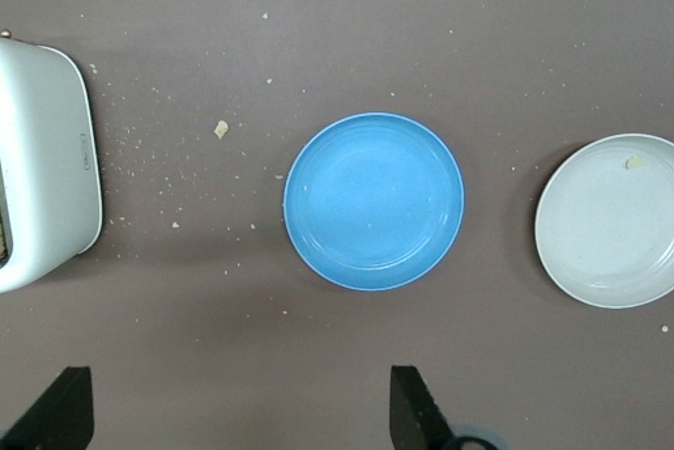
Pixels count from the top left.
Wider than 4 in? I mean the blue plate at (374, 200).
Yes
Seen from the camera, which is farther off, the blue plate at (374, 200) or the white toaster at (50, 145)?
The blue plate
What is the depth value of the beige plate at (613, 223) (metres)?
About 0.561 m
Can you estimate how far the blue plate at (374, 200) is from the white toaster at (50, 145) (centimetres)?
About 34.2 cm
